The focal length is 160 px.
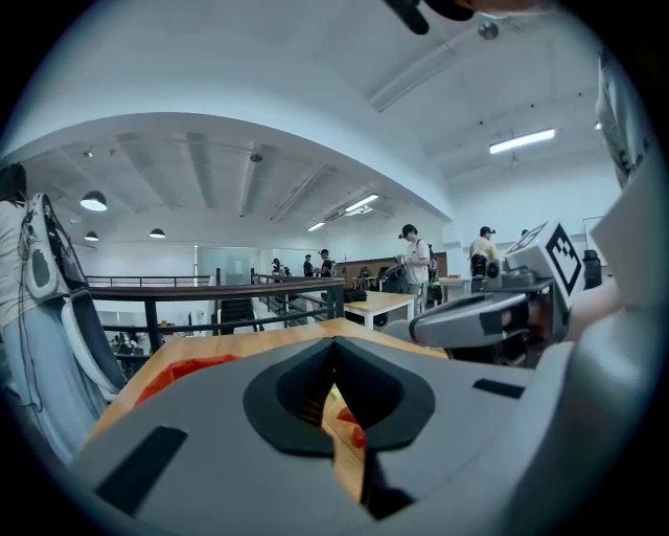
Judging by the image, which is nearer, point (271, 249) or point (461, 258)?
point (461, 258)

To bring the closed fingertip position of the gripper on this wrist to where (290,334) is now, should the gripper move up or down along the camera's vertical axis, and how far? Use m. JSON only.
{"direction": "down", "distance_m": 0.308}

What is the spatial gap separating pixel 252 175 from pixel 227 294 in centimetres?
364.9

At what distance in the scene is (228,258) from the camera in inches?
203.21

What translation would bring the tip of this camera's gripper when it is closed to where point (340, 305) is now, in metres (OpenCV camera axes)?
(0.056, 0.282, 1.127)

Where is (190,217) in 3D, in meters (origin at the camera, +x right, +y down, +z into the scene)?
(-4.832, -1.577, 4.199)

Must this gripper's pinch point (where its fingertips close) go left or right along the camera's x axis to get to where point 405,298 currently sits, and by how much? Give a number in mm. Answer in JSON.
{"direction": "right", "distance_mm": 779}

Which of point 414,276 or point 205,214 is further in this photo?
point 205,214

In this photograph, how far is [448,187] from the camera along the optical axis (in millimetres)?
3243

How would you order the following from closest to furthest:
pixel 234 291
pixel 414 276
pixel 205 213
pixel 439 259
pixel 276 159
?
pixel 234 291 → pixel 414 276 → pixel 276 159 → pixel 439 259 → pixel 205 213

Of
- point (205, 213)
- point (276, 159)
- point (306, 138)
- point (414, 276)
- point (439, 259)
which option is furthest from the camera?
point (205, 213)

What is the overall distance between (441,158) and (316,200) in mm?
3709

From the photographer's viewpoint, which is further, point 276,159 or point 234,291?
point 276,159

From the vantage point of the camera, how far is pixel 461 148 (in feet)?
7.157

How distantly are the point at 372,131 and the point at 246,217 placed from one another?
197.70 inches

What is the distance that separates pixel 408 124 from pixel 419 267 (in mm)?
2402

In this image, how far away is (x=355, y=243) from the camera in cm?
586.1

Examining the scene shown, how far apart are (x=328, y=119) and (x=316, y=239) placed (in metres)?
4.670

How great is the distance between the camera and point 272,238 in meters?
5.422

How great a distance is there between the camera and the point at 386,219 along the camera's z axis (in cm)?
491.2

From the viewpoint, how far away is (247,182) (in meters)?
3.506

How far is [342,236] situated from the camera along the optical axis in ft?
19.115

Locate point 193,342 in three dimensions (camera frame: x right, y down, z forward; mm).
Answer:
(-630, 362, 534)

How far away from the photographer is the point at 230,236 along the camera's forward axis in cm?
489.1

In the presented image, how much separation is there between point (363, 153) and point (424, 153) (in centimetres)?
220.4

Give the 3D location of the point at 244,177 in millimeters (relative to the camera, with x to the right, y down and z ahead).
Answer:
(-2230, -2176, 3399)

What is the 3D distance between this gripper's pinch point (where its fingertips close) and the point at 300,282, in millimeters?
1001
